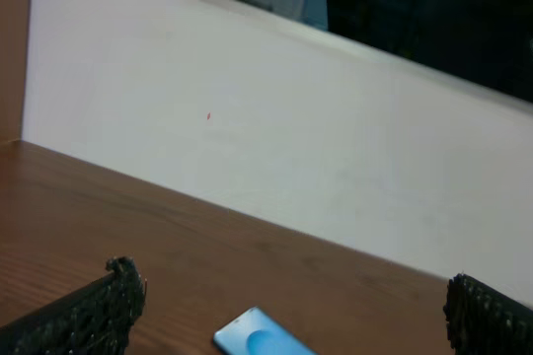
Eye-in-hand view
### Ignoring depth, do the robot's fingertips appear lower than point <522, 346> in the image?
No.

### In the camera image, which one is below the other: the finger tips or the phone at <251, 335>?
The phone at <251, 335> appears below the finger tips in the camera image.

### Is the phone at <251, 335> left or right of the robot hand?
Left.

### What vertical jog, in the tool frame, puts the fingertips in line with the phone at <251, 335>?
You'd move 239 millimetres down.

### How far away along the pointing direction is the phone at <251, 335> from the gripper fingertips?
Roughly 169 millimetres ahead of the tips.

